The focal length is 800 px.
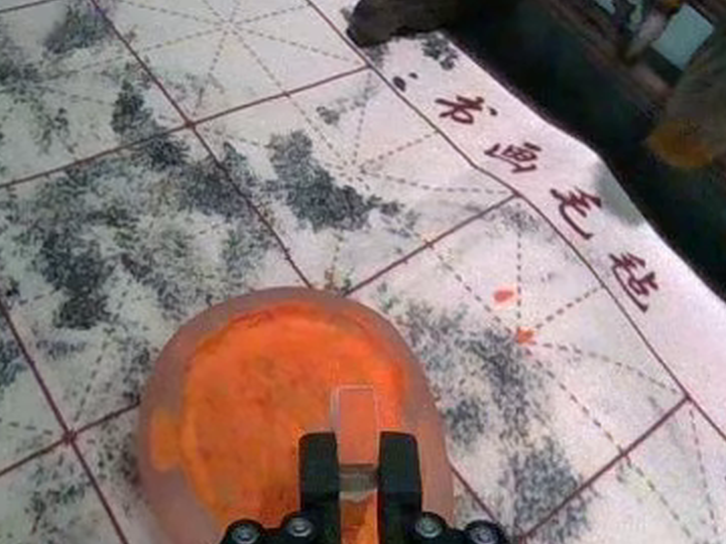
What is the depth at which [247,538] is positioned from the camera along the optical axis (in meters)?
0.135

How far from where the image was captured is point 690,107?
0.886 ft

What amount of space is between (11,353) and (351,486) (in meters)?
0.144

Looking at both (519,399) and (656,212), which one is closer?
(519,399)

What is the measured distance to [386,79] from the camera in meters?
0.369

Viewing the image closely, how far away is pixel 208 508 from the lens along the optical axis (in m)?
0.224

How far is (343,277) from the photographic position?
29.7cm

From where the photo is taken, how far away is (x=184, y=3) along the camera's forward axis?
1.212 feet

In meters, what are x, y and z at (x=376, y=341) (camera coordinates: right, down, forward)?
(0.004, 0.022, 0.263)

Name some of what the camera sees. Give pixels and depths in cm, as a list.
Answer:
- small block (357, 424): 16.0 cm

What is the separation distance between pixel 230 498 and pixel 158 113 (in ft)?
0.554

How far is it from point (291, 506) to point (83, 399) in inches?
2.92

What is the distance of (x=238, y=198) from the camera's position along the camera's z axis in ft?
1.011

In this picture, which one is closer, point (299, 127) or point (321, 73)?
point (299, 127)

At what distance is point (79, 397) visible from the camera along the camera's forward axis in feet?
0.814

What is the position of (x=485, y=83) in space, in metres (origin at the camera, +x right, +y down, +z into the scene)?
(0.059, -0.091, 0.381)

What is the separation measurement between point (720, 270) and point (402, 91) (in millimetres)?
158

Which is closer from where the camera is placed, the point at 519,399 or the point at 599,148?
the point at 519,399
